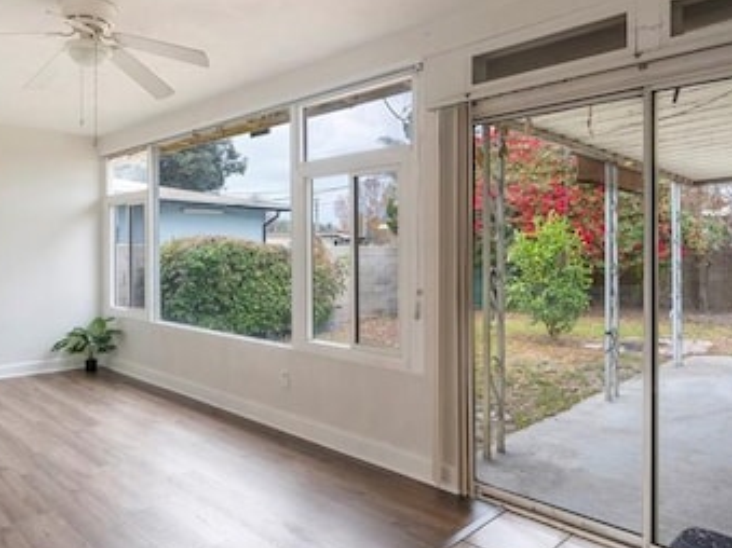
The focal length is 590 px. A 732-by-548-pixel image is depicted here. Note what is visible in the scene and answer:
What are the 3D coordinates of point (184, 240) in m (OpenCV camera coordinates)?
(-1.80, -0.34, 5.59)

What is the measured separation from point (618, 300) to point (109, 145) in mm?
5321

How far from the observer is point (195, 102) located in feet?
16.1

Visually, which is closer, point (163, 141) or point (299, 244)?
point (299, 244)

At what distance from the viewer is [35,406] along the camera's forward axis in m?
4.69

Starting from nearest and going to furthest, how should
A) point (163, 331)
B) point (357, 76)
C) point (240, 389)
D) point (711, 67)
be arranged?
point (711, 67) < point (357, 76) < point (240, 389) < point (163, 331)

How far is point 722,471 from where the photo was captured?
331 cm

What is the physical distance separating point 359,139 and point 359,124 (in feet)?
0.34

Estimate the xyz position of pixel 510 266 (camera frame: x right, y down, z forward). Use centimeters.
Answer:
(83, -6, 357)

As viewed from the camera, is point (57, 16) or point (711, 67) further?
point (57, 16)

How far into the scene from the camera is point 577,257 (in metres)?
3.48

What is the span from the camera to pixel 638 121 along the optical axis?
9.33 ft

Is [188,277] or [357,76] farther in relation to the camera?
[188,277]

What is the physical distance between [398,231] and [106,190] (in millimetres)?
4195

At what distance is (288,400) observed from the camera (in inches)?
167

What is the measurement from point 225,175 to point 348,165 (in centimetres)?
167

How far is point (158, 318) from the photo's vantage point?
223 inches

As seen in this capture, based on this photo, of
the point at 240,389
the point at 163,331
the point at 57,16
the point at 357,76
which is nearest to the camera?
the point at 57,16

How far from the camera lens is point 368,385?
3746 mm

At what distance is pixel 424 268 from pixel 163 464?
6.53ft

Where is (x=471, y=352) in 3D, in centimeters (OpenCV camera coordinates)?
(55, 42, 328)

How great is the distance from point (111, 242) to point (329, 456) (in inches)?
157

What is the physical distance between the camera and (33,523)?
2774mm
